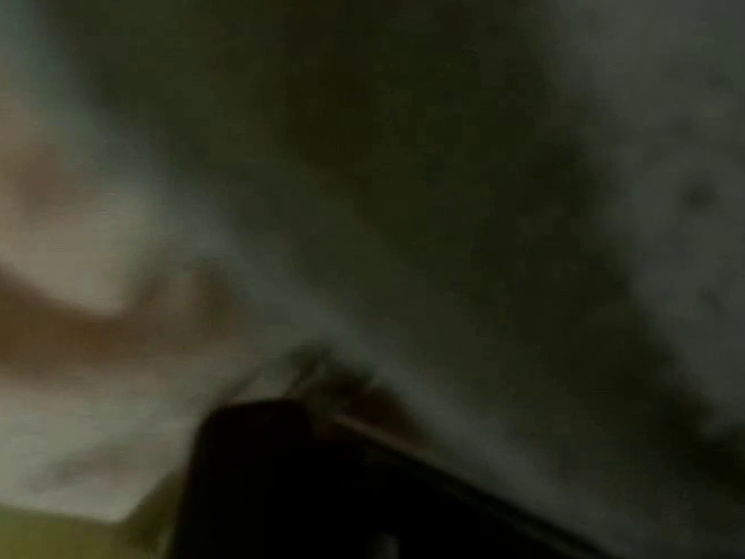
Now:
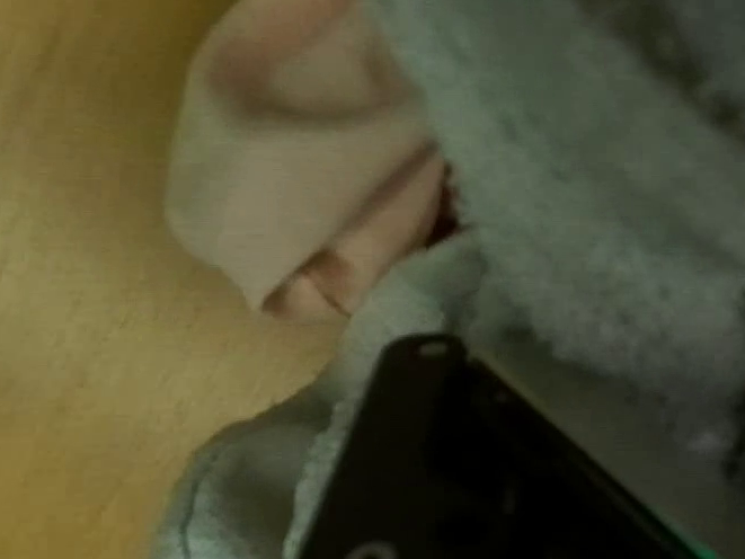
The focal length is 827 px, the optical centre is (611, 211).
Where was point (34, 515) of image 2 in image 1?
out of view
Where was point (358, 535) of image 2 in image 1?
on the gripper
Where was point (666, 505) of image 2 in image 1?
on the gripper
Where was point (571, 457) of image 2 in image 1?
on the gripper
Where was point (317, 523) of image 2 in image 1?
on the gripper
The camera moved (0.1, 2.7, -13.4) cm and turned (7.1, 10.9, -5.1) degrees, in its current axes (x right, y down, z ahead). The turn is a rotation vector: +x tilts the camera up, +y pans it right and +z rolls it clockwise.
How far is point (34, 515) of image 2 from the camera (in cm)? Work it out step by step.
Match in image 1: out of view, so can't triangulate
Depth ≈ 26.8 cm
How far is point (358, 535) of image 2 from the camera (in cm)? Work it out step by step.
Match in image 1: it moves with the camera, so can't triangulate
Depth ≈ 8.4 cm
